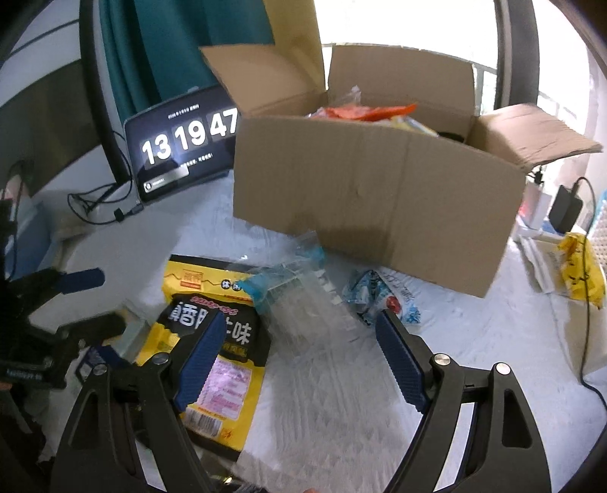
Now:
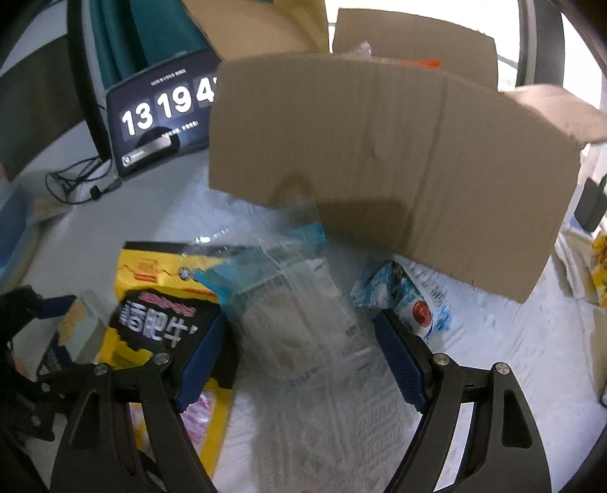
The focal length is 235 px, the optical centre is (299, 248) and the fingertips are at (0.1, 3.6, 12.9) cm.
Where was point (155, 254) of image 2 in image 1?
[198, 267]
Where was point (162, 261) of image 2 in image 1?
[205, 273]
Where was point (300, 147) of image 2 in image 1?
[304, 189]
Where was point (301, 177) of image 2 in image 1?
[305, 211]
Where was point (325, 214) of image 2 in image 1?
[323, 237]
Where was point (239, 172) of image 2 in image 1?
[258, 206]
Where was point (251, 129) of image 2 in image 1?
[268, 175]
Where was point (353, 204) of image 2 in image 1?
[343, 230]
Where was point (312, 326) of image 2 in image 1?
[318, 318]
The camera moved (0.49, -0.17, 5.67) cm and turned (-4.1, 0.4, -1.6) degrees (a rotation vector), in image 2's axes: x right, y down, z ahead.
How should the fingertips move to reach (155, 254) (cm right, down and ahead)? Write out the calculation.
Same point in image 1: (198, 267)
Lens distortion: too large to triangulate
Depth ≈ 13.8 cm
Right of the camera ≈ -9.8 cm
Down from the camera ≈ 0.4 cm
Offset = (right, down, depth) − fingertips = (-9.8, 0.4, 13.8) − (0.1, 3.6, 12.9) = (-9.9, -3.2, 0.9) cm
Is that point where the fingertips would close? no
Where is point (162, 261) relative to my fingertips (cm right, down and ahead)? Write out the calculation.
Same point in image 1: (205, 273)
Lens distortion: too large to triangulate
Depth ≈ 13.7 cm
Right of the camera ≈ -9.1 cm
Down from the camera ≈ 0.9 cm
Offset = (right, down, depth) − fingertips = (-9.1, 0.9, 13.7) − (0.1, 3.6, 12.9) = (-9.2, -2.7, 0.8) cm
Is that point where the fingertips would close? no
